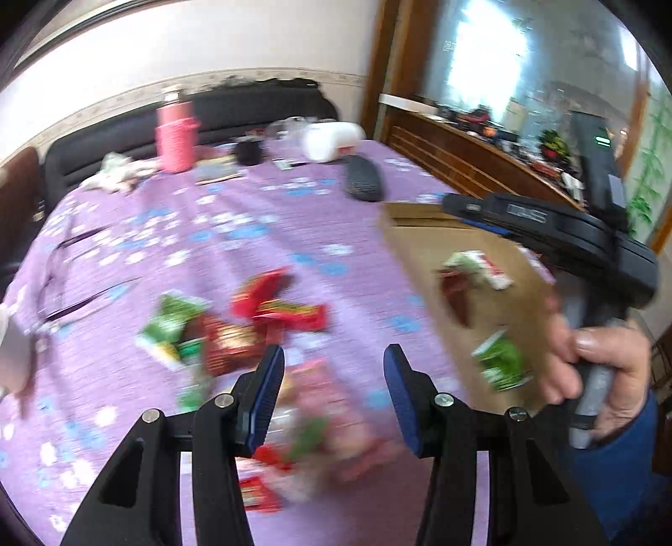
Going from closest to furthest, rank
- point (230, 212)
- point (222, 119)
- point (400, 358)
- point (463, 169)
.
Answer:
point (400, 358) < point (230, 212) < point (463, 169) < point (222, 119)

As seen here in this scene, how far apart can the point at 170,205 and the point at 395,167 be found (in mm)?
460

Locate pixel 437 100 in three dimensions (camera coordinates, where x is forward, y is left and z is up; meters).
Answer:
(1.121, -0.588, 1.040)

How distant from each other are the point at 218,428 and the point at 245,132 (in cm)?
148.4

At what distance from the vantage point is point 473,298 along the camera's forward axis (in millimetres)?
275

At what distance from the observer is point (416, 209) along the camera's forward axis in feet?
1.149

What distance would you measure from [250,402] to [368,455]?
0.411ft

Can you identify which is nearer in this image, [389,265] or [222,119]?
[389,265]

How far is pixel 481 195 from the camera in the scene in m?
0.883

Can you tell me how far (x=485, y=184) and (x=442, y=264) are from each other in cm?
80.4

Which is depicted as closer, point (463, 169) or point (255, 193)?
point (255, 193)

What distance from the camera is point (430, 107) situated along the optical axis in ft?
3.574

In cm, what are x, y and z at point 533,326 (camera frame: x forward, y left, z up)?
(25.6, -25.7, -5.7)

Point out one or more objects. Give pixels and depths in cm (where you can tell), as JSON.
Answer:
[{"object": "purple desk", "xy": [210, 235], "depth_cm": 28.8}, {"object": "cardboard box", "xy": [496, 261]}, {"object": "purple floral tablecloth", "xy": [261, 219], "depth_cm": 32.4}]

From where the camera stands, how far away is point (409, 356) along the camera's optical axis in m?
0.217

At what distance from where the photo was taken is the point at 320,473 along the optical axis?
0.136 meters

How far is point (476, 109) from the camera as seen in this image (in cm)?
83.8

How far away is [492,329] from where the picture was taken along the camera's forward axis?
0.805 ft
